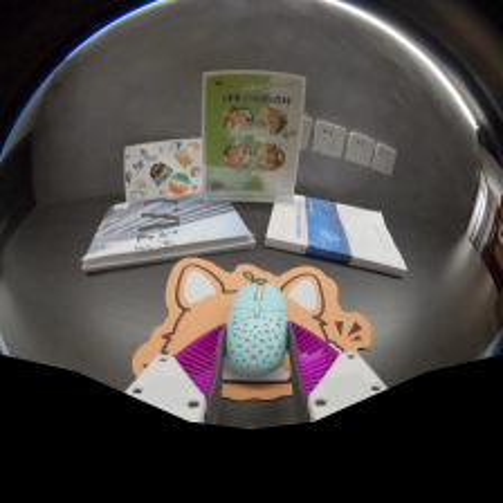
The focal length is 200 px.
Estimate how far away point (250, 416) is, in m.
0.131
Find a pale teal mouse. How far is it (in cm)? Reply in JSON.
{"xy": [259, 333], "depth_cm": 13.7}
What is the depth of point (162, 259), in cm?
28.0
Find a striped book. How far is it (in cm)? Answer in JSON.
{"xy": [169, 232], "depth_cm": 32.1}
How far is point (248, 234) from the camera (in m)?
0.320
